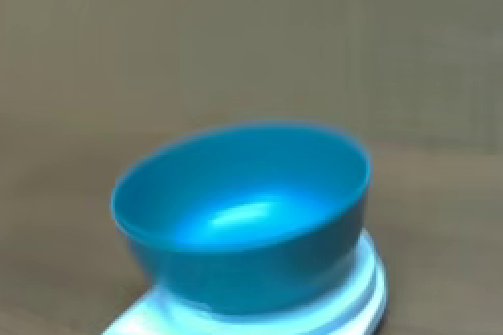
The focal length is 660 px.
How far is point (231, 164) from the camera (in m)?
0.488
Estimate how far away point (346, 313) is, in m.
0.393
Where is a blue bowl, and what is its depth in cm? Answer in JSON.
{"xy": [237, 208], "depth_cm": 48.9}
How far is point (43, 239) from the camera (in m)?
0.598
